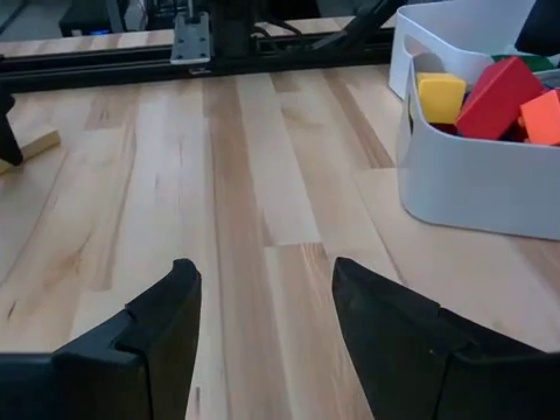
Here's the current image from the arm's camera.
For the quickest grab of the red block near <506, 86>, should the gripper parked at the left or right edge of the picture be used?
=> Right
Assuming grippers parked at each side edge of the image and the closer one picks things up, will the left gripper pick up the red block near <506, 86>?
=> No
